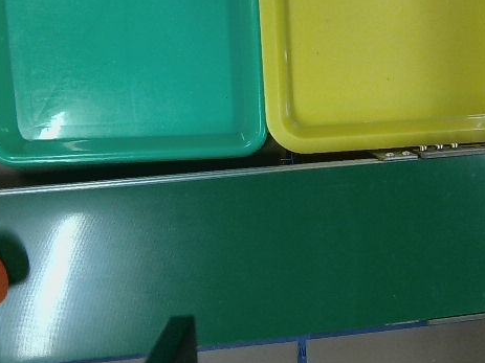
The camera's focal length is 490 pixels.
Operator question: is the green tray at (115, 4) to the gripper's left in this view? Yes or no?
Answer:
yes
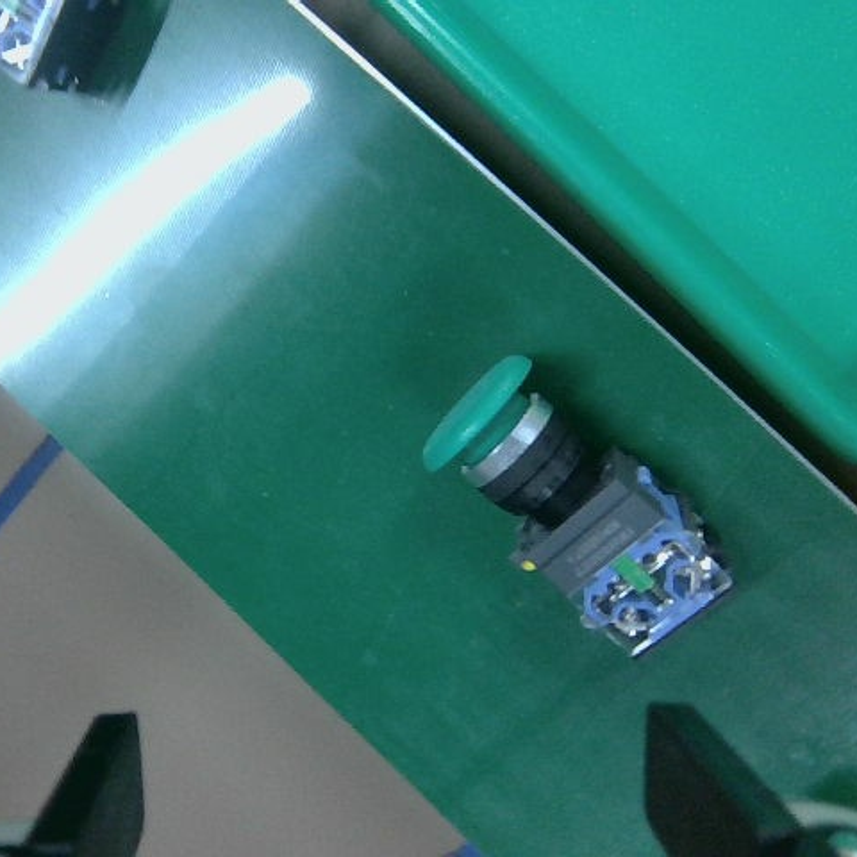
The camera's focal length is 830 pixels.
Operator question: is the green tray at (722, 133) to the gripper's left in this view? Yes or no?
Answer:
no
